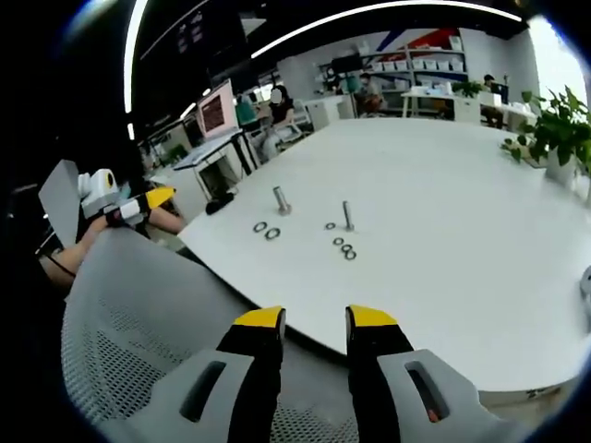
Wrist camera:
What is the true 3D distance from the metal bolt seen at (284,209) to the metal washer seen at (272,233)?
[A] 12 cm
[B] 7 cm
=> [B]
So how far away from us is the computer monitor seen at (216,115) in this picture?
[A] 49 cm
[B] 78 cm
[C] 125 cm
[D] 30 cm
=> [B]
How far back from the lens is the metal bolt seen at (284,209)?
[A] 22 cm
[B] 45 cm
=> [B]
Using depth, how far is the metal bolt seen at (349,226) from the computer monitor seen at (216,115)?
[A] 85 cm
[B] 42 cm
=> [A]
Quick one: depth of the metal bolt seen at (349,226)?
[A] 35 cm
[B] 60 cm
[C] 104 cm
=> [A]
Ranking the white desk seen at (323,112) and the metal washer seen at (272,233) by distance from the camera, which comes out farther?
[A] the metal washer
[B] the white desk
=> [B]
